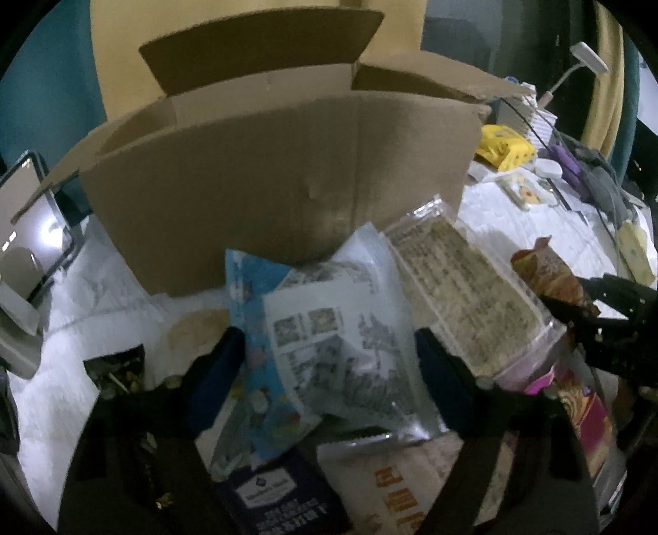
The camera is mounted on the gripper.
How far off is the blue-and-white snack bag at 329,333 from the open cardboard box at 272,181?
Approximately 8.1 cm.

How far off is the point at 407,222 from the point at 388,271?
Approximately 5.5 cm.

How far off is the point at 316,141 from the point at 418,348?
Approximately 10.9 cm.

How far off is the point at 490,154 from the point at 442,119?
Approximately 20.8 cm.

